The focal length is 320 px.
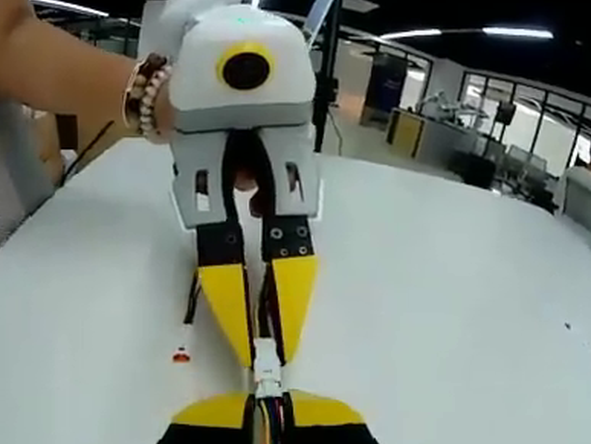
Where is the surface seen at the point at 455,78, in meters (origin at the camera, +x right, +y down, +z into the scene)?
(3.189, -2.863, 5.349)

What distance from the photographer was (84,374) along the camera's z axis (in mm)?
132

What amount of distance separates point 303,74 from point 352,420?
0.496ft

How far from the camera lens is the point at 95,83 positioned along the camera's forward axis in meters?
0.224

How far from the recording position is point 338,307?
0.233 metres

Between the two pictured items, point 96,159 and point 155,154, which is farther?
point 155,154

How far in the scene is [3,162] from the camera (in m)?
0.236

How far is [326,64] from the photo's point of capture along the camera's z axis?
2.376ft

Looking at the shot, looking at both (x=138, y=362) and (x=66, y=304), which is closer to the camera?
(x=138, y=362)

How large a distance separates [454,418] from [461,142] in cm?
510.5

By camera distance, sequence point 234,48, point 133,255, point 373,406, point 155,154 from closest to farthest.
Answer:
point 234,48, point 373,406, point 133,255, point 155,154

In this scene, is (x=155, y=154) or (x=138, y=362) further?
(x=155, y=154)

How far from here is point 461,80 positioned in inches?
211.01

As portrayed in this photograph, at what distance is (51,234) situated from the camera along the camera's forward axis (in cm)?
23.8

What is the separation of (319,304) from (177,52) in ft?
0.631

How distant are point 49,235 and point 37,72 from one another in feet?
0.534

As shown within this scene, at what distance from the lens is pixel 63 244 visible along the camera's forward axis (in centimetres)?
22.7

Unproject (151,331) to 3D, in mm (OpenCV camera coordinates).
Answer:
(-87, 66, 174)

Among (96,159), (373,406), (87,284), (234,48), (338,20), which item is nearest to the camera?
(234,48)

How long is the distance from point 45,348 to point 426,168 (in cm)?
465.4

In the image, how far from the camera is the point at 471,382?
182mm

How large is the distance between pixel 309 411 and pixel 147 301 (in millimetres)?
147

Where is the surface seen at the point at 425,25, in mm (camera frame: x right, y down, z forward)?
(2360, -3505, 4603)
